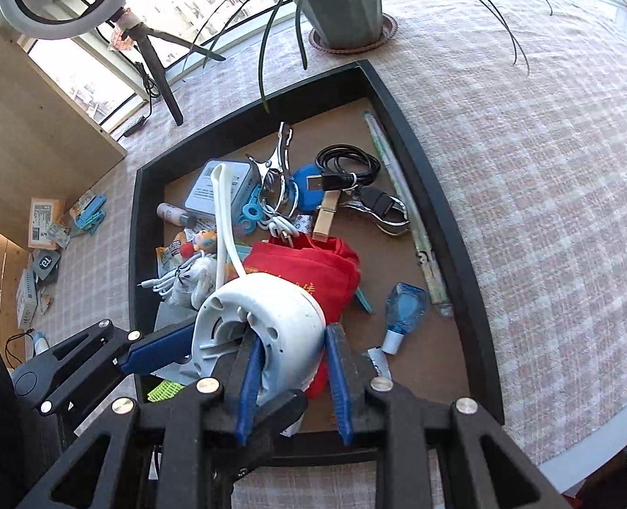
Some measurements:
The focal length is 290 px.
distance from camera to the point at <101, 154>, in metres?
0.408m
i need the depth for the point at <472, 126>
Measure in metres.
0.243m
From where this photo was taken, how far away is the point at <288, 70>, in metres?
0.346m
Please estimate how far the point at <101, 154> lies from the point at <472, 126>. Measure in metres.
0.587m
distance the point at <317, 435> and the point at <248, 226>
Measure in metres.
0.206m
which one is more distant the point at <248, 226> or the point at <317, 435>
the point at <248, 226>
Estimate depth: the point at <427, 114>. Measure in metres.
0.263m
